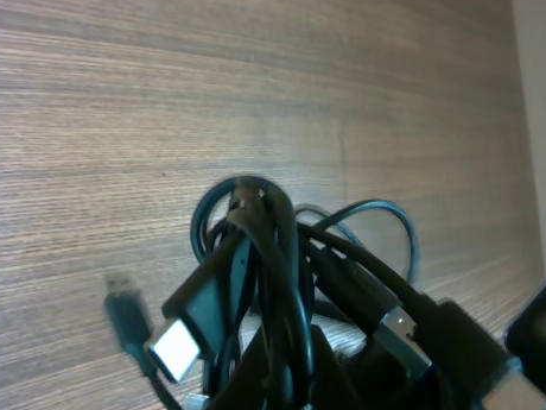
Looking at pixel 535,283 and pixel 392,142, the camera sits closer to pixel 392,142.
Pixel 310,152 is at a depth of 40.0 centimeters.
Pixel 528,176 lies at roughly 67.3 centimeters from the camera.
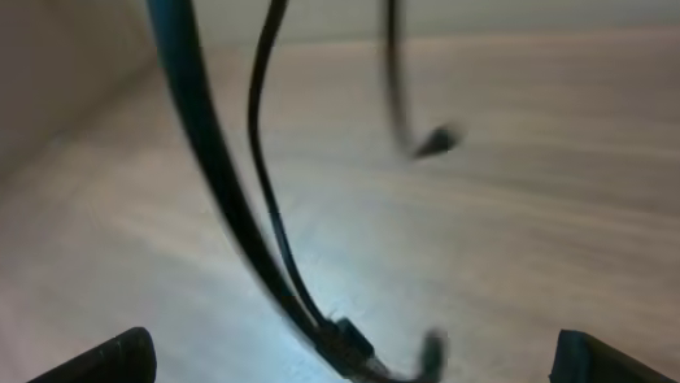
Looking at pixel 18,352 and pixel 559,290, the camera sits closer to pixel 559,290.
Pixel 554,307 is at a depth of 24.4 centimeters.
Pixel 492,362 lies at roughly 23.6 centimeters from the camera.
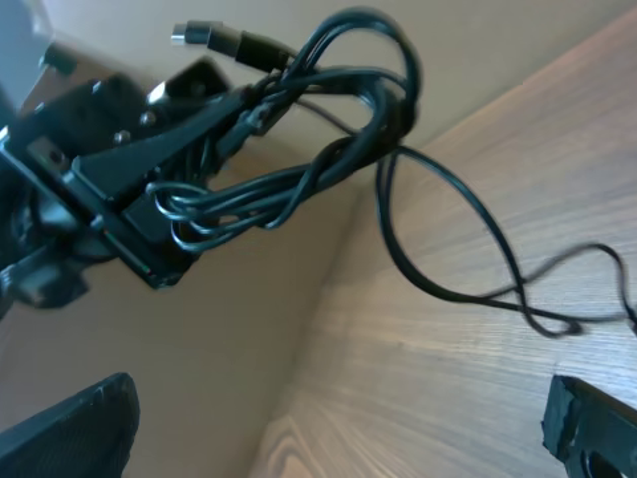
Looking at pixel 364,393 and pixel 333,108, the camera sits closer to pixel 364,393.
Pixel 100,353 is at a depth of 89.8 centimeters.
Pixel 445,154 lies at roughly 69.6 centimeters from the camera.
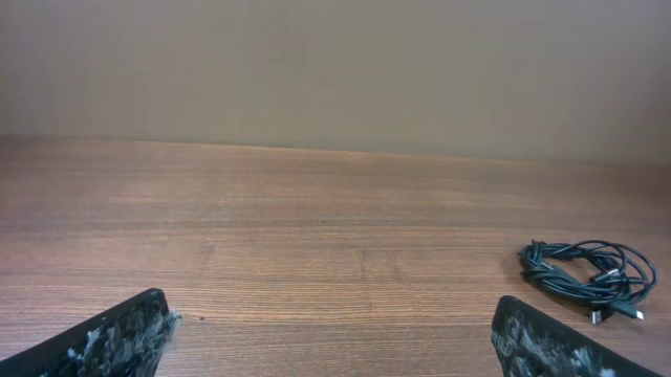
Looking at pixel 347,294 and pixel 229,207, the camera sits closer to pixel 347,294.
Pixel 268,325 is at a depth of 29.1 centimeters.
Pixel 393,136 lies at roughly 63.8 centimeters from the camera.
